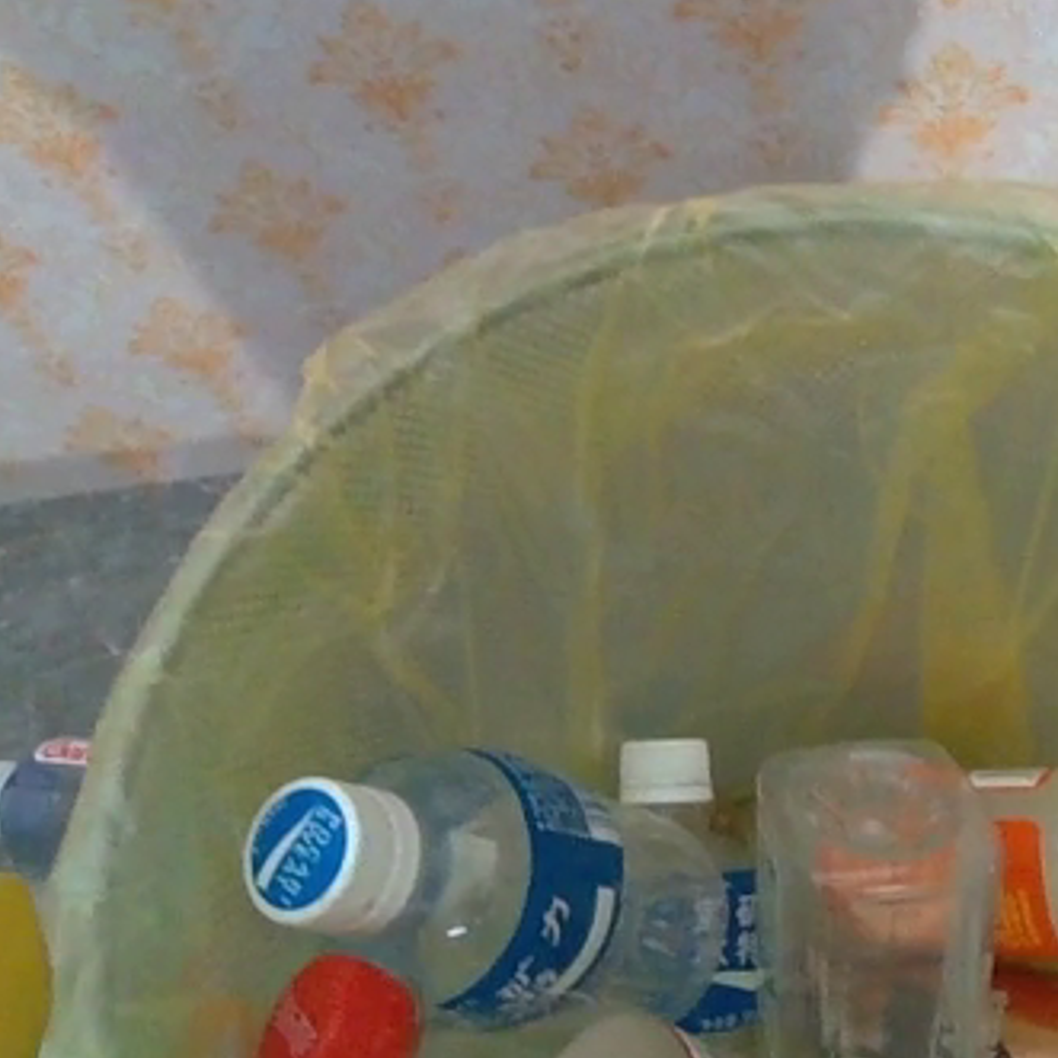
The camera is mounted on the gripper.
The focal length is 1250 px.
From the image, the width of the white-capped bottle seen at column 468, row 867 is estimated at 5.9 centimeters.
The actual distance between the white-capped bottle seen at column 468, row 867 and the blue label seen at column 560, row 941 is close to 3.6 centimeters.
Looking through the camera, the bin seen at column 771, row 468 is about 34.2 centimeters away.
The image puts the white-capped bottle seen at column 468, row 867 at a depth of 27.4 centimeters.
